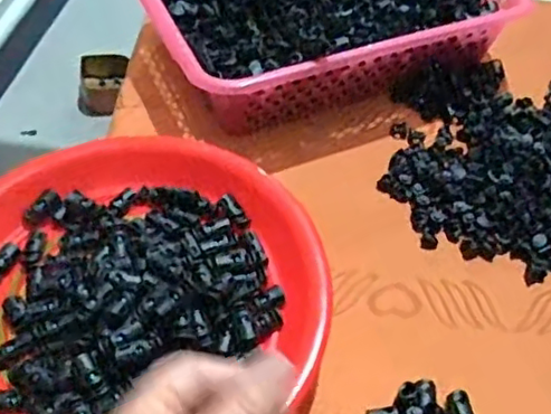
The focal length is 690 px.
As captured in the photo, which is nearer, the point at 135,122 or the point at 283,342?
the point at 283,342

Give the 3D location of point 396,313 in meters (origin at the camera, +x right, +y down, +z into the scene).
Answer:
(0.083, 0.073, 0.474)

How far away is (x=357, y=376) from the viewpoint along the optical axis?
1.440ft

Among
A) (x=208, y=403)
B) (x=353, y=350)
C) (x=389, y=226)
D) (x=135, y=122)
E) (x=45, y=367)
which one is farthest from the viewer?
(x=135, y=122)

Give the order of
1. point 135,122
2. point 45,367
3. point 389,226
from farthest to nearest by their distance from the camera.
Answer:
point 135,122
point 389,226
point 45,367

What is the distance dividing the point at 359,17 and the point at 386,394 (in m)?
0.327

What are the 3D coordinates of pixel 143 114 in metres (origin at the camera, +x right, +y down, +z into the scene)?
(-0.111, -0.077, 0.585)

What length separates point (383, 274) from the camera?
0.493 metres

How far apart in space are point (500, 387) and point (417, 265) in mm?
101

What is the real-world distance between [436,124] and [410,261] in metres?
0.142

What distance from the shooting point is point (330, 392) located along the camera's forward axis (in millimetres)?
429

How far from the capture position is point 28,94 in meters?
1.255

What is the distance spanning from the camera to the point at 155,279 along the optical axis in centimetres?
42.6

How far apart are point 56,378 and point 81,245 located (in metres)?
0.099

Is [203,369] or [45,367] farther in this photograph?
[45,367]

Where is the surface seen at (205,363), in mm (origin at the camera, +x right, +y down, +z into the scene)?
(-33, 73, 323)

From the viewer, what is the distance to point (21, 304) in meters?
0.442

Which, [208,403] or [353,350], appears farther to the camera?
[353,350]

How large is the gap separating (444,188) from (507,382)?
0.153 metres

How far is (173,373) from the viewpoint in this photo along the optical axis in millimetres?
313

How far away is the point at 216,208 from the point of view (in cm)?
48.7

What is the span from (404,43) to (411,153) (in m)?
0.089

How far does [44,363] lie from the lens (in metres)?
0.410
